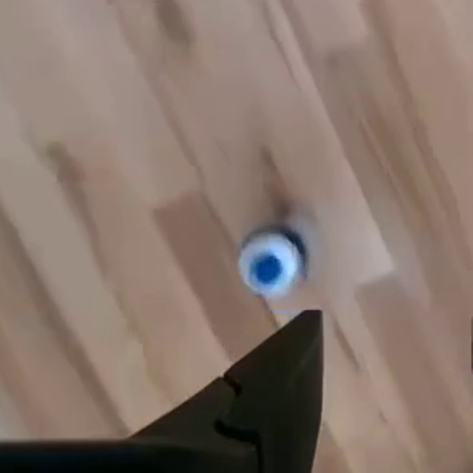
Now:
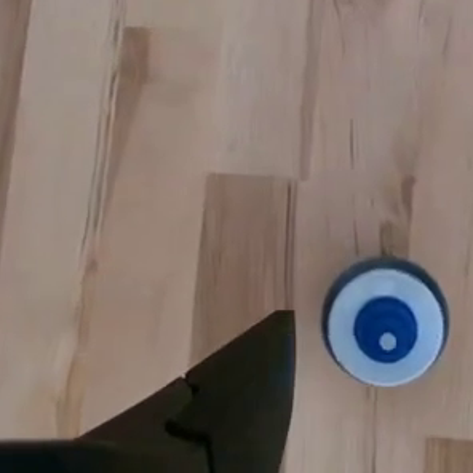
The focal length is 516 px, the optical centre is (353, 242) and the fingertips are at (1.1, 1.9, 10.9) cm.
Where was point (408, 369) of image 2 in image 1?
[285, 280]
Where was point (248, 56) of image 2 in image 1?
[129, 129]
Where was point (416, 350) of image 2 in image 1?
[284, 270]
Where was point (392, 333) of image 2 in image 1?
[270, 270]
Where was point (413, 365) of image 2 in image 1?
[282, 281]
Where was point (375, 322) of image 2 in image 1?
[262, 267]
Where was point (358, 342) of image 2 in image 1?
[260, 279]
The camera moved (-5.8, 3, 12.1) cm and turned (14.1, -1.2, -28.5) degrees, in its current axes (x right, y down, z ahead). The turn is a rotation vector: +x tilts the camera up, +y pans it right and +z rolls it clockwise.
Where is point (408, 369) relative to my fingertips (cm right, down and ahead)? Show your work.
In image 1: (285, 280)
Lens distortion: small
With the camera's turn undone = (285, 280) rotated by (-14.1, 1.2, 28.5) degrees = (251, 370)
Shift in x = 251 − 408 = -157 px
Pixels from centre = 251 − 353 = -102 px
Depth = (focal length × move right − pixels from centre × move ahead) / shift = (516 × (-5.8) − (-102) × 12.1) / (-157) = (-2992.8 − (-1234.2)) / (-157) = -1758.6 / (-157) = 11.2 cm
Right of the camera = (x − centre x) × depth / focal length = (408 − 353) × 11.2 / 516 = 1.2 cm
Down from the camera = (y − centre y) × depth / focal length = (369 − 242) × 11.2 / 516 = 2.8 cm
From the fingertips = (right, down, depth) − fingertips = (1.2, 2.8, 11.2) − (1.1, 1.9, 10.9) = (0.1, 0.9, 0.3) cm
Is that point where the fingertips would close? yes
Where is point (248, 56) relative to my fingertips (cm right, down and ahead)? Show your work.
In image 1: (129, 129)
Lens distortion: small
With the camera's turn undone = (129, 129) rotated by (-14.1, 1.2, 28.5) degrees = (198, 168)
Shift in y = 168 − 56 = 112 px
Pixels from centre = 168 − 242 = -74 px
Depth = (focal length × move down − pixels from centre × move ahead) / shift = (516 × 3 − (-74) × 12.1) / 112 = (1548 − (-895.4)) / 112 = 2443.4 / 112 = 21.8 cm
Right of the camera = (x − centre x) × depth / focal length = (248 − 353) × 21.8 / 516 = -4.4 cm
Down from the camera = (y − centre y) × depth / focal length = (56 − 242) × 21.8 / 516 = -7.9 cm
From the fingertips = (right, down, depth) − fingertips = (-4.4, -7.9, 21.8) − (1.1, 1.9, 10.9) = (-5.5, -9.8, 10.9) cm
Is that point where the fingertips would close? no
